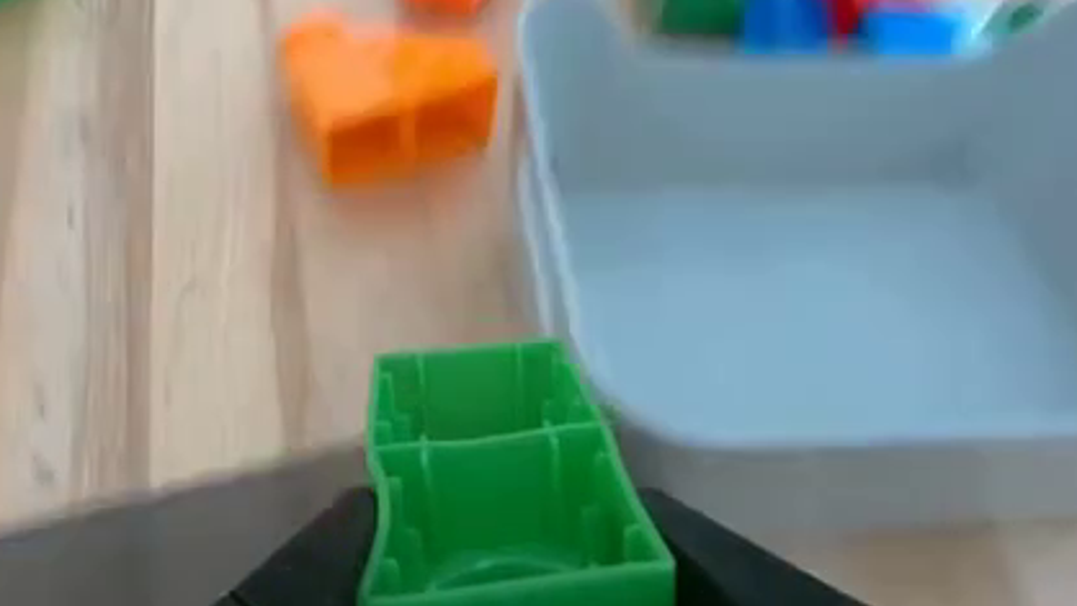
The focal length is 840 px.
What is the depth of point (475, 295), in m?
0.269
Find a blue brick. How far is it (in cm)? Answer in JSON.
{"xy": [784, 9], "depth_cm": 31.6}
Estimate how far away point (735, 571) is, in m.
0.078
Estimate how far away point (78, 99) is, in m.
0.306
